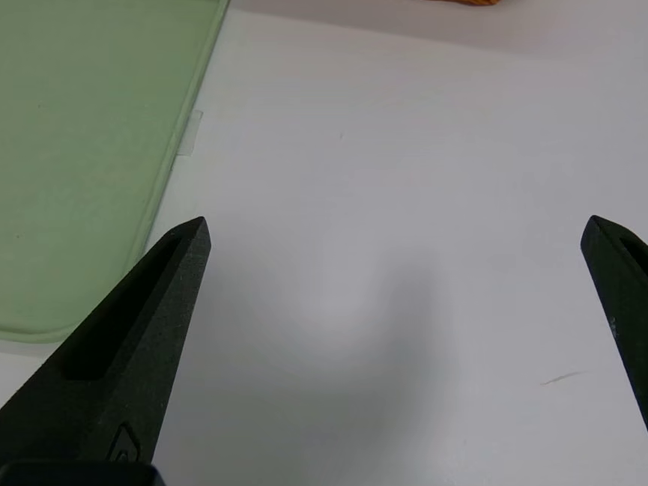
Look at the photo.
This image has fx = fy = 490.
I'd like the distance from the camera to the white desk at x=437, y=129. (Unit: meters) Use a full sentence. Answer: Along the camera's viewing axis, the white desk at x=437, y=129 is 0.274 meters out.
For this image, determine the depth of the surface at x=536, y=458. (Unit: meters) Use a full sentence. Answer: In camera coordinates, the surface at x=536, y=458 has a depth of 0.197 meters.
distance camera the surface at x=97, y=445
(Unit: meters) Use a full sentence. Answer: In this image, the depth of the surface at x=97, y=445 is roughly 0.067 meters.
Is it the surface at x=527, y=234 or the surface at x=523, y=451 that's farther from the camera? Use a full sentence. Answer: From the camera's viewpoint, the farther of the surface at x=527, y=234 and the surface at x=523, y=451 is the surface at x=527, y=234.
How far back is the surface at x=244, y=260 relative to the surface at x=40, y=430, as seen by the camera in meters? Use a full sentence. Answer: From the viewpoint, the surface at x=244, y=260 is farther than the surface at x=40, y=430 by approximately 0.167 meters.
